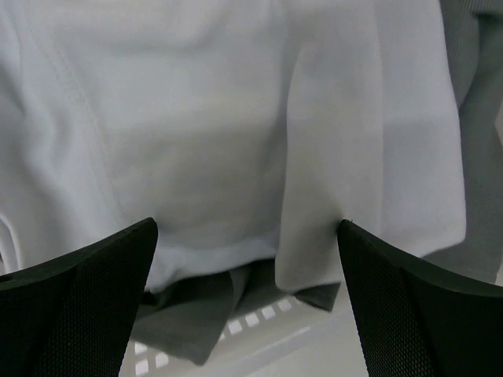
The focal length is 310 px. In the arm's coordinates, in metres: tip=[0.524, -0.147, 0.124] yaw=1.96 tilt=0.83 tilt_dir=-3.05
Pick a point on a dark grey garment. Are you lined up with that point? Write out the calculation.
Dark grey garment: at (196, 315)
Spot straight below the gripper: (239, 220)
Gap right in the picture: about -0.023 m
Gap up in the picture: about -0.049 m
Picture right, in the arm's axes = (cos(yaw), sin(yaw)) = (cos(1.96), sin(1.96)) = (-0.379, 0.925)
Picture up, in the arm's axes = (-sin(yaw), cos(yaw)) = (-0.925, -0.379)
Move = gap right * picture right + gap up * picture up = -0.023 * (-0.379, 0.925) + (-0.049) * (-0.925, -0.379) = (0.054, -0.003) m
New position = tip + move = (0.524, -0.147) + (0.054, -0.003) = (0.578, -0.150) m
Distance to move = sqrt(0.054^2 + (-0.003)^2) = 0.054 m
Lined up (within 0.02 m)? 0.054 >= 0.02, so no
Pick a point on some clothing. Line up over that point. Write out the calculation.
Clothing: at (220, 133)
Spot straight below the gripper: (239, 220)
Gap right in the picture: about -0.011 m
Gap up in the picture: about 0.045 m
Picture right, in the arm's axes = (cos(yaw), sin(yaw)) = (cos(1.96), sin(1.96)) = (-0.379, 0.925)
Picture up, in the arm's axes = (-sin(yaw), cos(yaw)) = (-0.925, -0.379)
Move = gap right * picture right + gap up * picture up = -0.011 * (-0.379, 0.925) + 0.045 * (-0.925, -0.379) = (-0.037, -0.027) m
New position = tip + move = (0.524, -0.147) + (-0.037, -0.027) = (0.487, -0.174) m
Distance to move = sqrt((-0.037)^2 + (-0.027)^2) = 0.046 m
Lined up to begin with (within 0.02 m)? 0.046 >= 0.02, so no
